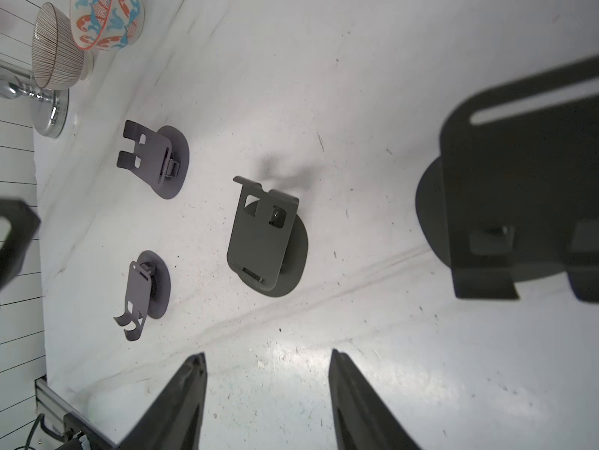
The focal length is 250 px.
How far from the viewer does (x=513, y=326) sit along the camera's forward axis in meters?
0.165

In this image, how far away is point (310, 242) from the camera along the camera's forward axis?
21.8cm

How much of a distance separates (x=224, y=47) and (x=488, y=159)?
264 mm

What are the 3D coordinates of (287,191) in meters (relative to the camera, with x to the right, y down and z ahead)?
(-0.012, -0.028, 0.226)

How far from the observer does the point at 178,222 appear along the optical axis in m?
0.292

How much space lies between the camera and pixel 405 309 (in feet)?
0.619

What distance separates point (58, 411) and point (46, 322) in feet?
0.594

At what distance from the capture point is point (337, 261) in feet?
0.684

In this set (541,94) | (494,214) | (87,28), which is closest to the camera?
(541,94)

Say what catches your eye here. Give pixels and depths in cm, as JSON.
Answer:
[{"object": "painted bowl", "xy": [106, 23], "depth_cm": 26.7}]

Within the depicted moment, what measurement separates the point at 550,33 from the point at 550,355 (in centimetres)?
16.3

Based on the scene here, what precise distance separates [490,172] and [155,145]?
1.020ft

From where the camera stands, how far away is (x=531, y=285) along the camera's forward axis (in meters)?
0.162

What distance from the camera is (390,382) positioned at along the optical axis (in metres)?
0.194

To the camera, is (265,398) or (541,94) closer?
(541,94)

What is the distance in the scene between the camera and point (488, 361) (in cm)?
17.0

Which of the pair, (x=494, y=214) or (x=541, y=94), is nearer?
(x=541, y=94)

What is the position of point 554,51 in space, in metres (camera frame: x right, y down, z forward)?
(0.135, -0.087, 0.156)
